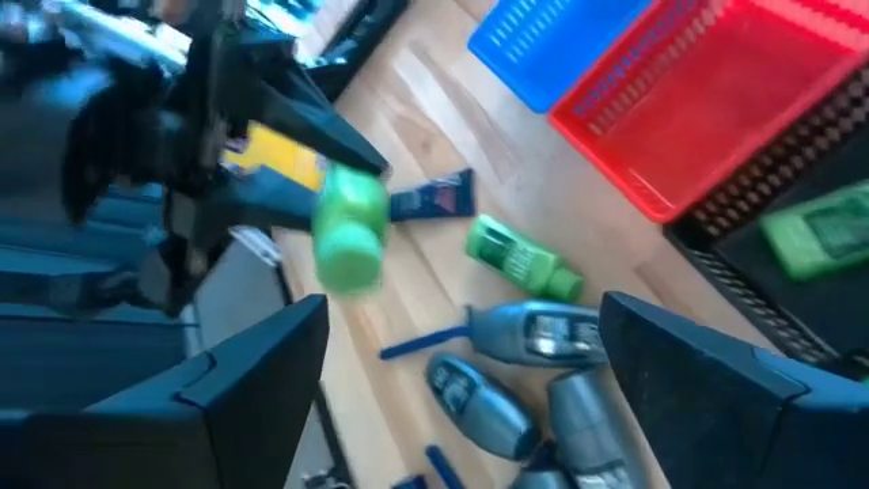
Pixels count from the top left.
Q1. To measure how far the green bottle near x=530, y=264 is from the gripper, holding the tape's zero end at the green bottle near x=530, y=264, which way would the tape run as seen from the camera, right or left?
A. left
B. right
A1. A. left

Q2. If you had to point to where the black basket near x=812, y=160 is, would you point left or right of centre?
A. left
B. right
A2. B. right

